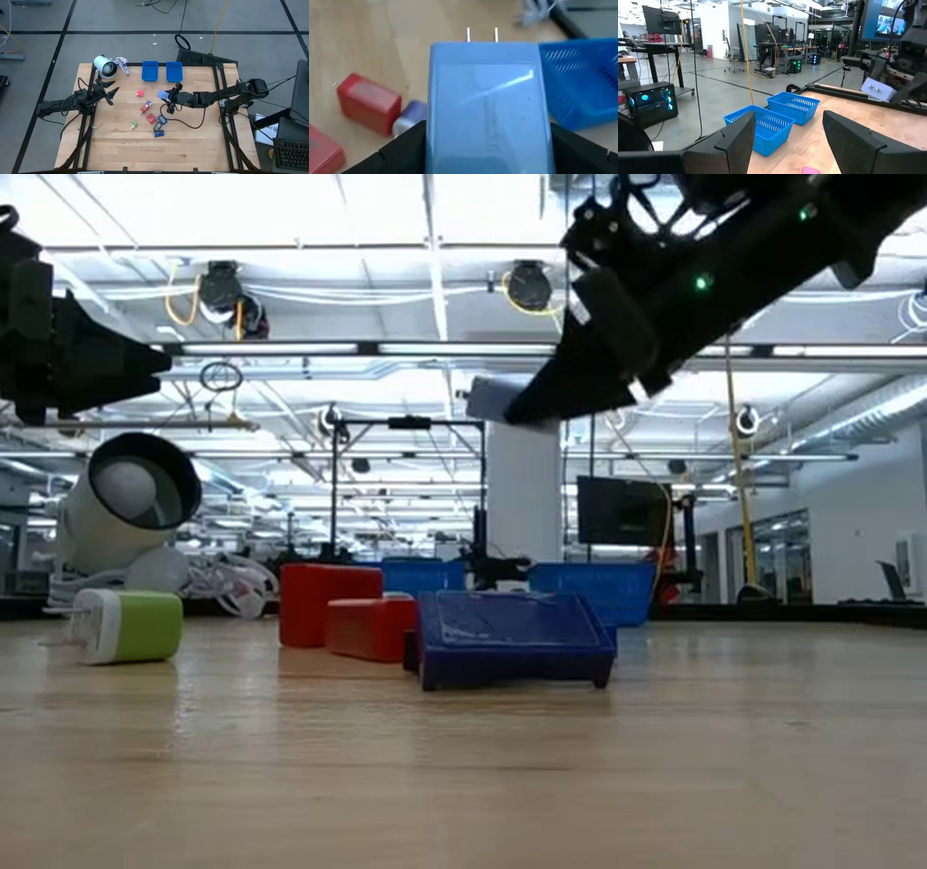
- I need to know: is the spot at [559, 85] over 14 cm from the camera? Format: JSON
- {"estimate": true}
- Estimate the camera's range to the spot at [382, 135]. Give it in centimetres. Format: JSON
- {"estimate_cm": 25.6}
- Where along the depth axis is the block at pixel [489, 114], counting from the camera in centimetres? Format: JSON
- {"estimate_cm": 8.8}
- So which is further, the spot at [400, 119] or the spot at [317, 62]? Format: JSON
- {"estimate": "spot at [317, 62]"}
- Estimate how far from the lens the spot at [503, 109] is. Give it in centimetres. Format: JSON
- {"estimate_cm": 8.9}
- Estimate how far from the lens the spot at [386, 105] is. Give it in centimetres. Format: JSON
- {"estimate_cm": 22.9}
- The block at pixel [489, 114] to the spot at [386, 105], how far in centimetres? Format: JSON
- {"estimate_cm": 16.2}
